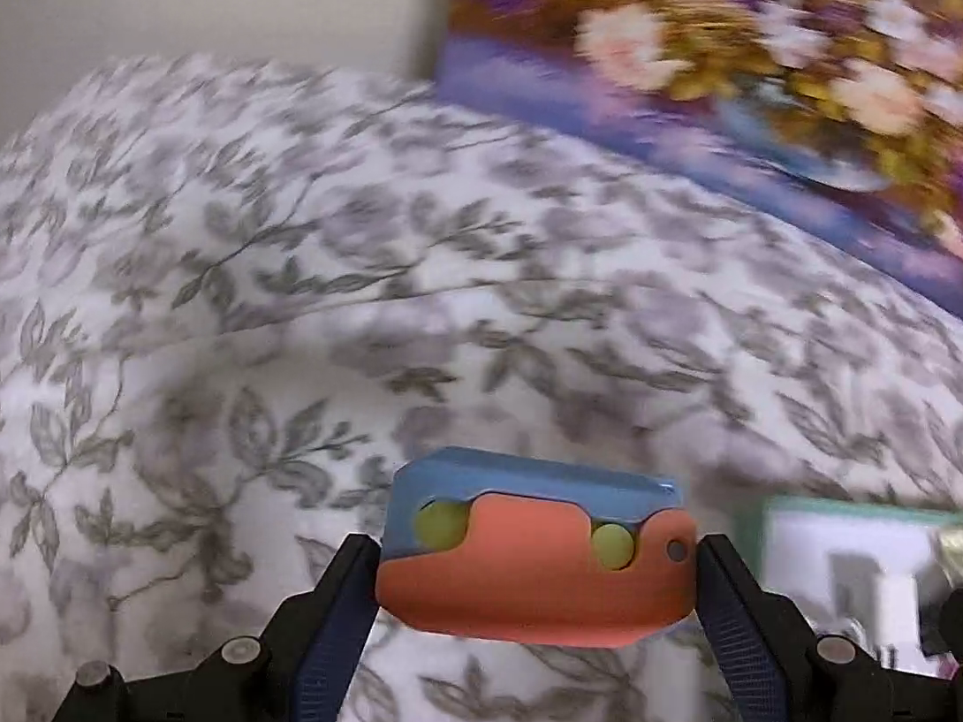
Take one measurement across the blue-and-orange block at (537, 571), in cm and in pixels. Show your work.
Actual span ≈ 3.9 cm
Edges: (527, 643), (553, 462)
Span in pixels = √((553 - 527)² + (643 - 462)²) = 183 px
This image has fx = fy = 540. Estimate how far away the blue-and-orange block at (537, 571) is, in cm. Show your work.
Distance = focal length × actual span / span in pixels = 540 × 3.9 / 183 = 11.5 cm
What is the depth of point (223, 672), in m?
0.063
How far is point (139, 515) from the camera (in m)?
0.221
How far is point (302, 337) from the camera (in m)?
0.277
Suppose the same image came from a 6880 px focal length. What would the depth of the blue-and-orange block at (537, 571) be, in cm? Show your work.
Distance = focal length × actual span / span in pixels = 6880 × 3.9 / 183 = 146.6 cm
